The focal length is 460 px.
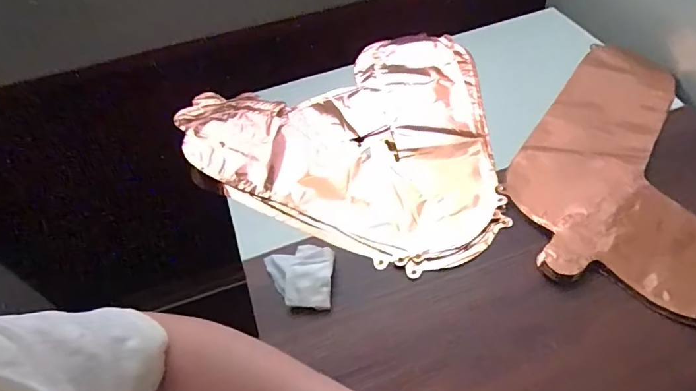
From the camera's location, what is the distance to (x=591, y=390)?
0.357 meters

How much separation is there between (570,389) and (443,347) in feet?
0.352

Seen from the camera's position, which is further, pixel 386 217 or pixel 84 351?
pixel 386 217

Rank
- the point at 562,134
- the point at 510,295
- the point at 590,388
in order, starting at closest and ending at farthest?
the point at 590,388 → the point at 510,295 → the point at 562,134

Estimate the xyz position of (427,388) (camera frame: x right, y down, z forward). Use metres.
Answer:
(0.067, 0.161, 0.377)

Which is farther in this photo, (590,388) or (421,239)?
(421,239)

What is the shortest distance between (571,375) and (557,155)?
256mm

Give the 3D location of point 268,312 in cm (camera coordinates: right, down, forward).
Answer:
(-7.4, 11.1, 44.0)

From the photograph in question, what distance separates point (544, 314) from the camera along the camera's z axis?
15.81 inches

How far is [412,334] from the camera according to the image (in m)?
0.407

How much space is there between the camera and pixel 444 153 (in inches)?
21.09

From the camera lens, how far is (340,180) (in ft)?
1.720

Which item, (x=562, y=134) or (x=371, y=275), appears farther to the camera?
(x=562, y=134)

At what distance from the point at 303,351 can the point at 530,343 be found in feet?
0.655

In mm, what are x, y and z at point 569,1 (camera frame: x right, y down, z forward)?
(474, -414, 955)

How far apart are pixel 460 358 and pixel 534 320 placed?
0.077 m

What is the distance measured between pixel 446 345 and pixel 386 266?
0.322 ft

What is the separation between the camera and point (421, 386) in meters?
0.378

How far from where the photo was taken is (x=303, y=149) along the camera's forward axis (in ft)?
1.847

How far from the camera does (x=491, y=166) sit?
525mm

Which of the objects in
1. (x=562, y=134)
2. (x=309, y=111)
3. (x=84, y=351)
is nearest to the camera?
(x=84, y=351)

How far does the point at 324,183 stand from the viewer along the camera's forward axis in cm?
52.7

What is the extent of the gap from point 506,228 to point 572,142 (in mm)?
155
